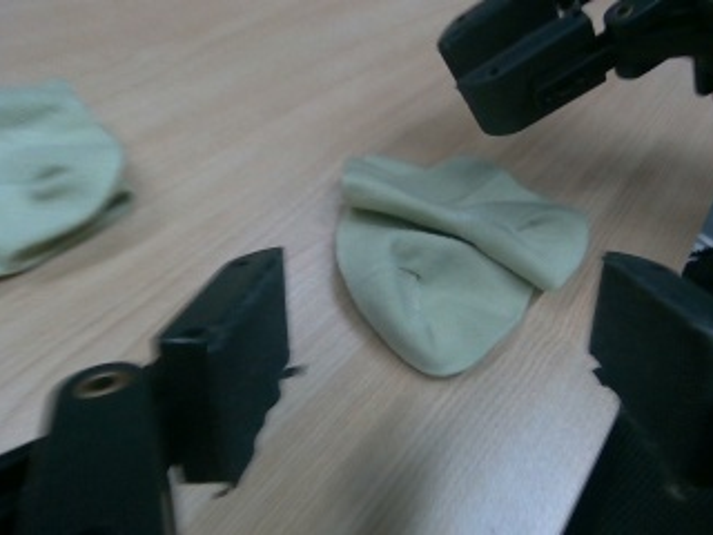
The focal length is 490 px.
How far is pixel x=130, y=409 from me, looking through this camera, in cm?
6.3 cm
Could you estimate how far pixel x=76, y=25 is from the camera, in cm?
24.7 cm
Pixel x=330, y=473 or pixel x=94, y=132: which one is farther away from the camera?
Pixel x=94, y=132
What depth would a depth sensor at the camera report for pixel x=466, y=277, in cm?
17.4 cm
How much greater is the camera distance to pixel x=455, y=139 than to pixel x=368, y=364, in cm?
7.6 cm
I need the actual distance from pixel x=466, y=277 to pixel x=330, y=473, not the on-screen one. [cm]
8.1 cm
How far off is pixel x=130, y=409 from pixel x=94, y=132, in cm?
15.2 cm
